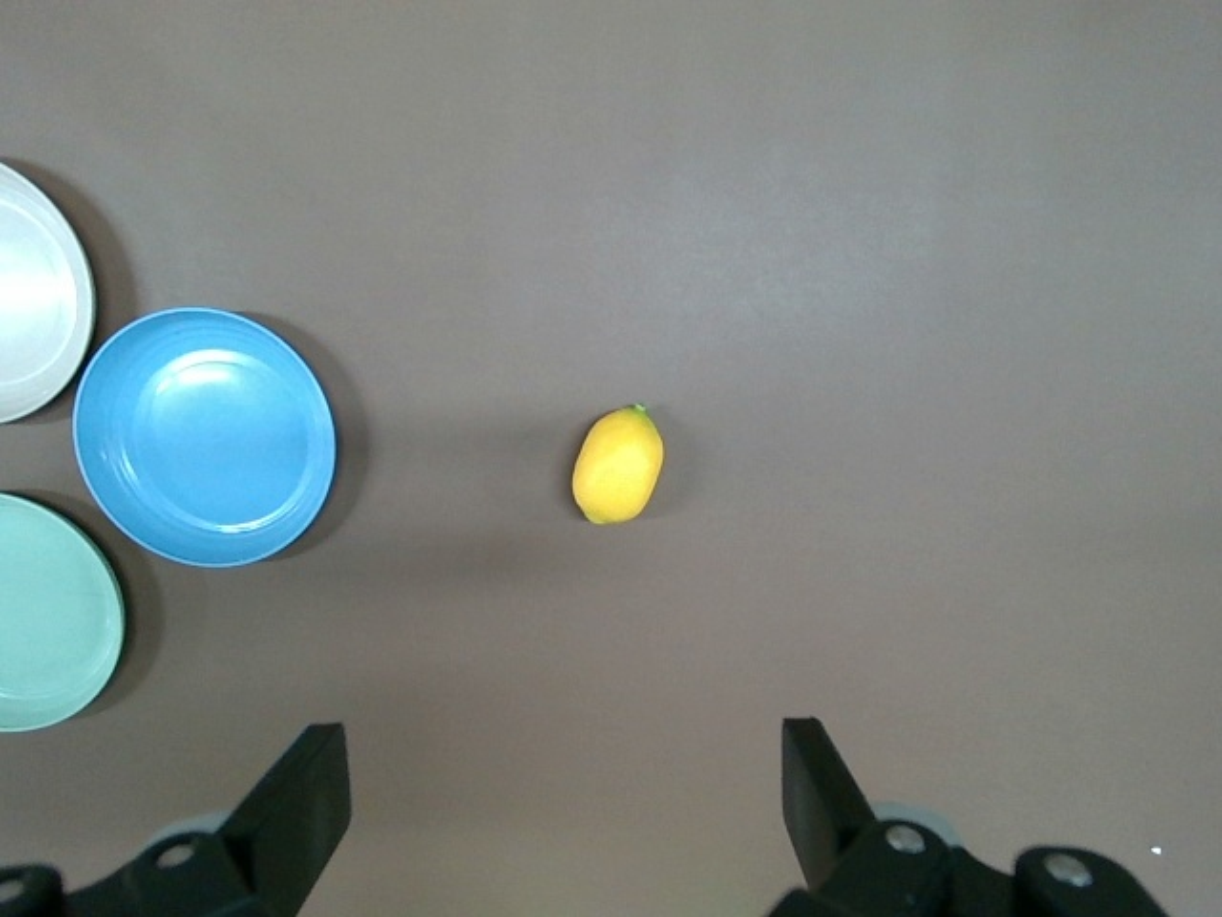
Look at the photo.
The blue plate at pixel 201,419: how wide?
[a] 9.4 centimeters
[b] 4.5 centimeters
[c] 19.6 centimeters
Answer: [c] 19.6 centimeters
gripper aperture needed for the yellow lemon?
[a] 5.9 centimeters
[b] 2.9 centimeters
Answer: [a] 5.9 centimeters
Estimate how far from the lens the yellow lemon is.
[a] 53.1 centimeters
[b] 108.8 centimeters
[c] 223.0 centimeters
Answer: [a] 53.1 centimeters
